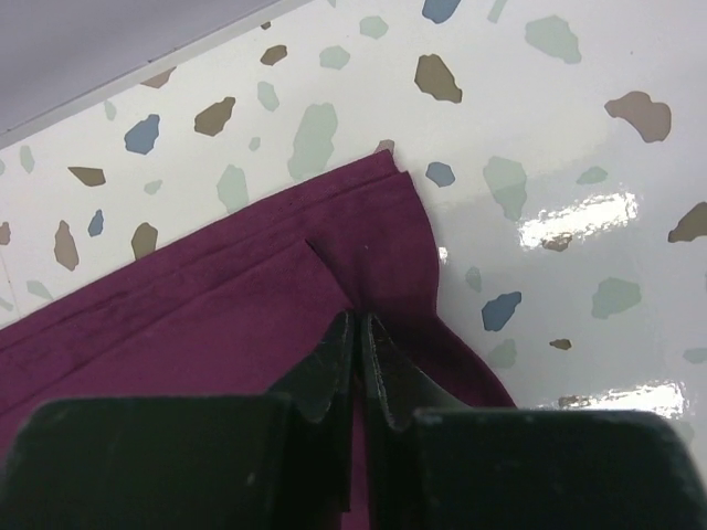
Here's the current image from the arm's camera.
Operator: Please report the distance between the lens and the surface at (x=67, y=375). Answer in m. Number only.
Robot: 0.183
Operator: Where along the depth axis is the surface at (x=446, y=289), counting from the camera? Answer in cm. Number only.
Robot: 14.7
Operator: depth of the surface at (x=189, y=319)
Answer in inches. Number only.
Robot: 6.6
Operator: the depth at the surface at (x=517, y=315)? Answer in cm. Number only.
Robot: 14.2
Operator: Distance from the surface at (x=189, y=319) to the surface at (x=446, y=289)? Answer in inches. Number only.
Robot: 3.9
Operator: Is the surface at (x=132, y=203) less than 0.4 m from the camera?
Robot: yes
